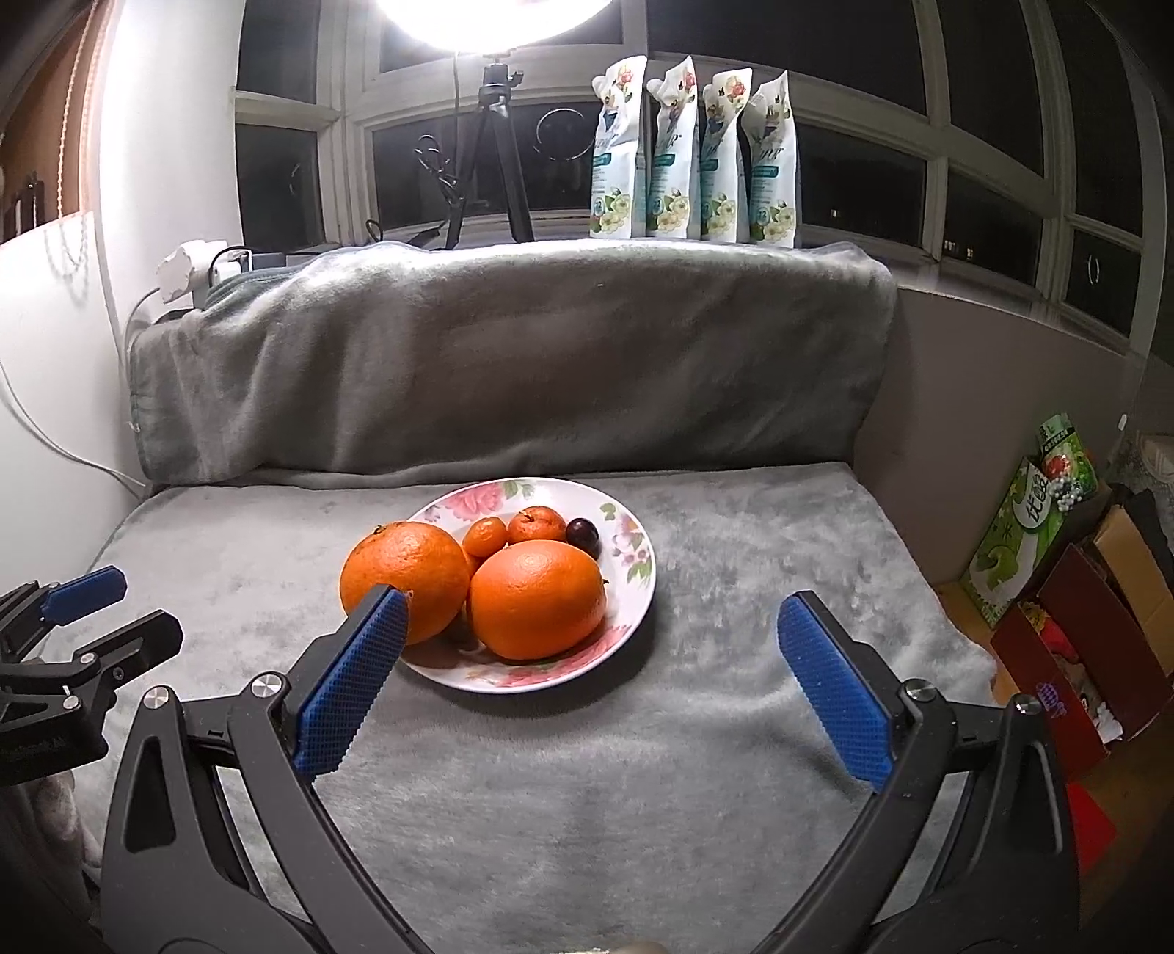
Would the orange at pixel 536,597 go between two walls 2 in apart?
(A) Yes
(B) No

B

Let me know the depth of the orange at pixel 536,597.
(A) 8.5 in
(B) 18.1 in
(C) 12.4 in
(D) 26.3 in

A

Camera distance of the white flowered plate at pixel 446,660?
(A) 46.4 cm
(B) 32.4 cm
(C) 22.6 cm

C

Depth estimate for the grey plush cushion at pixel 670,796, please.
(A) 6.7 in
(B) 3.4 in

A

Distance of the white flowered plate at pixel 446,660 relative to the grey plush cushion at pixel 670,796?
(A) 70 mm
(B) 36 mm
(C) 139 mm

C

